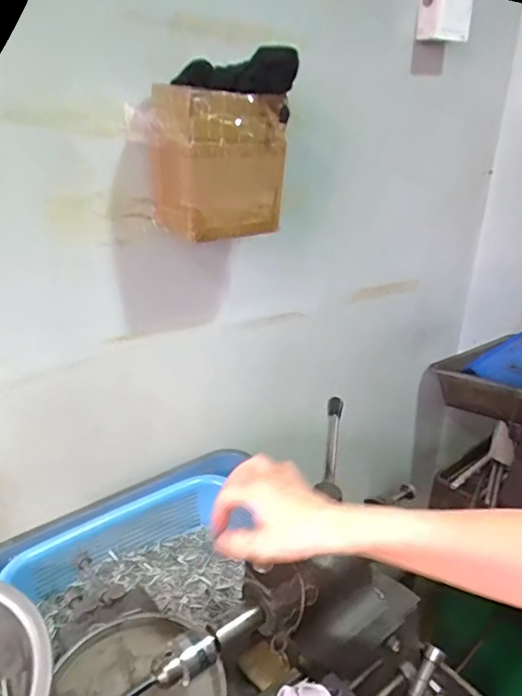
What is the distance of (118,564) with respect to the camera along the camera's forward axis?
70.3 centimetres

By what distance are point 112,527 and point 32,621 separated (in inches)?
16.94

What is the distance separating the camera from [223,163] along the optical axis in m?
0.624

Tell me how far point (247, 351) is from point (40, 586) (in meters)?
0.563

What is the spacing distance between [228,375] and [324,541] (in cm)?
69.4

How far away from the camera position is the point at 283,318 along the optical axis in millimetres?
998

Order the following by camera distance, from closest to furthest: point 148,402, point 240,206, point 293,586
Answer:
1. point 293,586
2. point 240,206
3. point 148,402

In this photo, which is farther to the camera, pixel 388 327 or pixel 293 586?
pixel 388 327

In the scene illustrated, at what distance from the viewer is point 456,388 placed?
121.2cm

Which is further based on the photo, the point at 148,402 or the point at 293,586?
the point at 148,402

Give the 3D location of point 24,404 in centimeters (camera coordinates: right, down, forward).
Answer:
(-33.9, 8.0, 72.7)

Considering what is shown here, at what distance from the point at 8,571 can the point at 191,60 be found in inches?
26.49

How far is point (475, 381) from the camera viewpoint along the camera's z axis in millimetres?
1168

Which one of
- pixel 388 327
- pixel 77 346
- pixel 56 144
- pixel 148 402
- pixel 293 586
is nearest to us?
pixel 293 586

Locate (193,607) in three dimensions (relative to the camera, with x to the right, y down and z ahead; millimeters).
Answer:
(-84, 326, 637)

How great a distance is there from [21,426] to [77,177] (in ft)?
1.185

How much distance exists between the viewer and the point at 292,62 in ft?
2.009

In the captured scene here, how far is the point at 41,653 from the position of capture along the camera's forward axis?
29.4 centimetres

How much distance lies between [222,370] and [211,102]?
58.0 cm

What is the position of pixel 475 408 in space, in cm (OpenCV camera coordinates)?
(52.0, 14.7, 123.2)

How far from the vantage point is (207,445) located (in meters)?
1.097

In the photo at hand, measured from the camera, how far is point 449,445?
141.0 centimetres

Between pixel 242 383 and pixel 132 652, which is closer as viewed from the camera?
pixel 132 652
